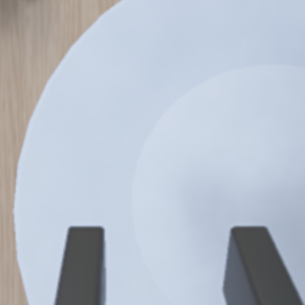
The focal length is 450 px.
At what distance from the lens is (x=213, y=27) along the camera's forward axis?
223 mm

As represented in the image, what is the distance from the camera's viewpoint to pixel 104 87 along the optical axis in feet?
0.69

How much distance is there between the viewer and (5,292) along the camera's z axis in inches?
8.05

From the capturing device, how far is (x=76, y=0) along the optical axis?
0.24 metres

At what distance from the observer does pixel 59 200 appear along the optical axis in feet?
0.65
